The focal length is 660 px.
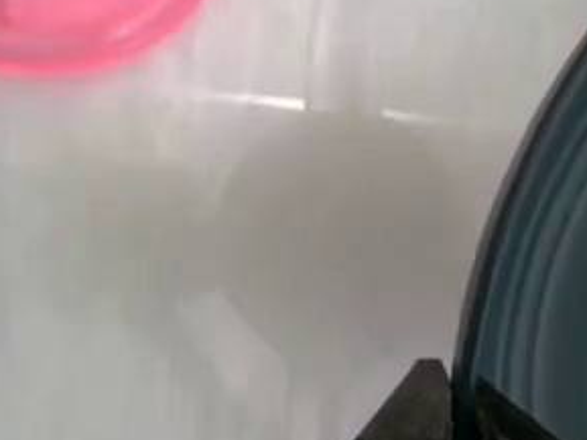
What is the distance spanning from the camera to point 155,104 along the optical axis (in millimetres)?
271

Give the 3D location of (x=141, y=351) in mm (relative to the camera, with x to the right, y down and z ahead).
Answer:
(-61, 54, 276)

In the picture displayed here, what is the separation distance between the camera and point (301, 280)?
0.945ft

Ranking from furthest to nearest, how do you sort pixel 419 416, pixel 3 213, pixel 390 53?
pixel 390 53, pixel 3 213, pixel 419 416

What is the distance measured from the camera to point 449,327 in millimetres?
305

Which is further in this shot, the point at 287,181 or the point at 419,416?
the point at 287,181

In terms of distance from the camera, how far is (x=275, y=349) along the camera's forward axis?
28.7 cm

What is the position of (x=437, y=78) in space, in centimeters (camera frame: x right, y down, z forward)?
(6.5, -6.4, 29.6)

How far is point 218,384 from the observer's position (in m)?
0.283

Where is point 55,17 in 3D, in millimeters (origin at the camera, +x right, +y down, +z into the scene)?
(-85, -73, 260)

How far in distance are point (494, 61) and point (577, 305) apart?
0.205 metres

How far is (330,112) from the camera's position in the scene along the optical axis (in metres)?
0.286

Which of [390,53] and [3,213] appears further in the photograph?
[390,53]

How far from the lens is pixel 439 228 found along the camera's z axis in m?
0.301

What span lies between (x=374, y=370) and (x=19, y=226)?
0.517 ft

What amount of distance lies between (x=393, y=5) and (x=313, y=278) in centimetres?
12.3

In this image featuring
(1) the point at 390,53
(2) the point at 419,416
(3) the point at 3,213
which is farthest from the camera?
(1) the point at 390,53

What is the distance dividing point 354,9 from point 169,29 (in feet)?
0.251

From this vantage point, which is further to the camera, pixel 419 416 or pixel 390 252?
pixel 390 252

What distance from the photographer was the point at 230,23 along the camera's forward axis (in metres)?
0.276

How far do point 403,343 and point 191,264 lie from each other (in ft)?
0.334

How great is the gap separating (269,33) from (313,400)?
15.8 cm

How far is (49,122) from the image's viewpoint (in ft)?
0.865
